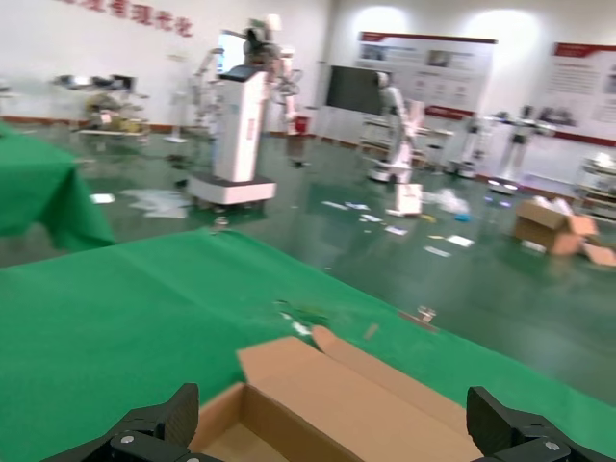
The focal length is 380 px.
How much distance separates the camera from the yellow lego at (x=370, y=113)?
There isn't a yellow lego in this view.

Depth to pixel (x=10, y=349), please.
Close to 1.5 ft.

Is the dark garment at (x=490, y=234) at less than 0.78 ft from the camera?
I can't find the dark garment in this picture.

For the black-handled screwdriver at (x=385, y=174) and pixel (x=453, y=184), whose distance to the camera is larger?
I can't find the black-handled screwdriver in this picture.

